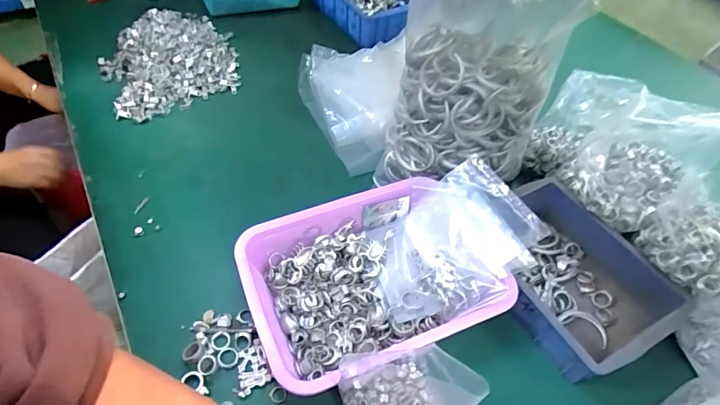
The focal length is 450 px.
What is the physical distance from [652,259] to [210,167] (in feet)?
2.089

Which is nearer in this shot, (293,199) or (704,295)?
(704,295)

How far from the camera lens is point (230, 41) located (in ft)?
3.143

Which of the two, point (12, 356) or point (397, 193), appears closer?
point (12, 356)

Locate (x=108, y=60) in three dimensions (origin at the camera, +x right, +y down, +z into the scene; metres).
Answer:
(-0.489, -0.276, 0.853)

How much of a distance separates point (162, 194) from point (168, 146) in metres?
0.104

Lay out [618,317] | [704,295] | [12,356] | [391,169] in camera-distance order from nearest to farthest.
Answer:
[12,356], [704,295], [618,317], [391,169]

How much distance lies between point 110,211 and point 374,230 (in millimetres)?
395

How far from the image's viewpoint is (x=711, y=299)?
21.17 inches

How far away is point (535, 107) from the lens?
60.8cm

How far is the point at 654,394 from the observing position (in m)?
0.534

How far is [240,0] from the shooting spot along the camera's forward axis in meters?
0.993

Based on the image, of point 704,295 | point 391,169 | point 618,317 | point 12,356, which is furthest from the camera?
point 391,169

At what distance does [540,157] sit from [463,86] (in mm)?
245

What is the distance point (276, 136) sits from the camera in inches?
30.08

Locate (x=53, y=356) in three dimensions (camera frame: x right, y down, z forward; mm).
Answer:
(-177, 89, 254)

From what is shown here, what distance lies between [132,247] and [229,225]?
0.454 ft

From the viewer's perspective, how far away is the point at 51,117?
99.2 centimetres

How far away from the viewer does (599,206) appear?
2.025ft

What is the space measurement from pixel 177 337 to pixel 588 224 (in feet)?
1.943

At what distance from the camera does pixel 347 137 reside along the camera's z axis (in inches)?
29.08

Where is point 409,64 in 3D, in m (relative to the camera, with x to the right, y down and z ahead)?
(0.071, -0.197, 0.636)

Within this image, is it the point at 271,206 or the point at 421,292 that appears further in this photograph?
the point at 271,206
